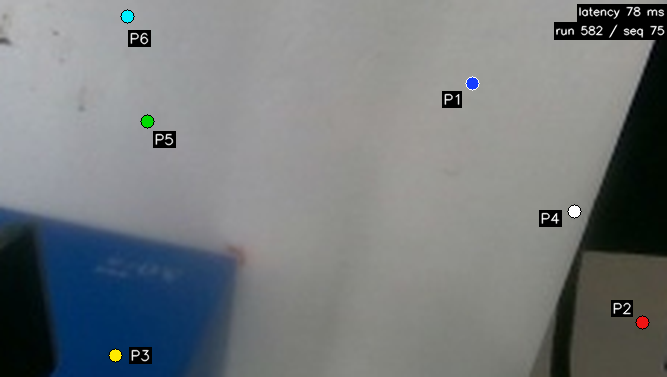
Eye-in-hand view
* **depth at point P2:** 101 cm.
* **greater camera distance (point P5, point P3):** Point P5.
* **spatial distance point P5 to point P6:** 4 cm.
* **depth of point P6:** 26 cm.
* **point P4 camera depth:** 27 cm.
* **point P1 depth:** 26 cm.
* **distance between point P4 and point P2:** 85 cm.
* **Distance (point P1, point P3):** 17 cm.
